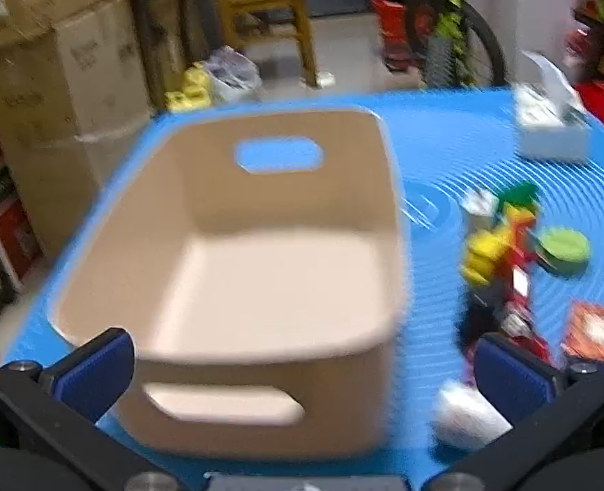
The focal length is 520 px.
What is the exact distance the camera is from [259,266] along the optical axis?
0.473m

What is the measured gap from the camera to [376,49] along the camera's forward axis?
8.303 ft

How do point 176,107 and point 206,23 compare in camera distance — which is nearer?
point 176,107

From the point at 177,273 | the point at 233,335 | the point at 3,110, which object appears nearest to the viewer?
the point at 233,335

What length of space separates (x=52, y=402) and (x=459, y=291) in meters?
0.376

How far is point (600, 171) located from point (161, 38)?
1.394m

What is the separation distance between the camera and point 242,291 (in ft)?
1.462

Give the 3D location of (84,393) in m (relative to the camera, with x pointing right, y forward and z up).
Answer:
(-0.049, 0.109, -0.034)

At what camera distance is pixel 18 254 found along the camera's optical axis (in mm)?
1193

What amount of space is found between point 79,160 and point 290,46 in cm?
190.7

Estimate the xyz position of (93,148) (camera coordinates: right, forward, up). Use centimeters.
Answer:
(-46.2, 107.4, 21.0)

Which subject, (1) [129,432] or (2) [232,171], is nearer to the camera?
(1) [129,432]

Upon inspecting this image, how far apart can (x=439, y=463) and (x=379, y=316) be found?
0.448 feet

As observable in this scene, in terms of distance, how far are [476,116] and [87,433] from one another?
709 millimetres

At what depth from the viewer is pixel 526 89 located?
0.622 metres

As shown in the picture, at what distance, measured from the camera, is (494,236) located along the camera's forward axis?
44.0 centimetres

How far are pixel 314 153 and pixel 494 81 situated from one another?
3.914 feet

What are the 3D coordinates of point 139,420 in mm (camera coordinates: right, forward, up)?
(-96, 288, -105)

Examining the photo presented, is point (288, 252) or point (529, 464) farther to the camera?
point (288, 252)

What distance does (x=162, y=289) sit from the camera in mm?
429

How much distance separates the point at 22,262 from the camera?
1212 millimetres

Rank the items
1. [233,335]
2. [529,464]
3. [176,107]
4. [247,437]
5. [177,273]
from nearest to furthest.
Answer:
[529,464] < [247,437] < [233,335] < [177,273] < [176,107]

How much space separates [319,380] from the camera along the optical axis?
0.240 metres
